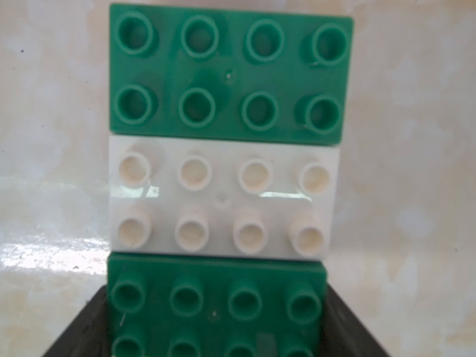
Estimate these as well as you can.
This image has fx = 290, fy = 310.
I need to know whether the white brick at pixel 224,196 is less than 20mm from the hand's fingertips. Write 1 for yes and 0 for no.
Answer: 0
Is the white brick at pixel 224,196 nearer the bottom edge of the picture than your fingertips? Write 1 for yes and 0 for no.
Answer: 0
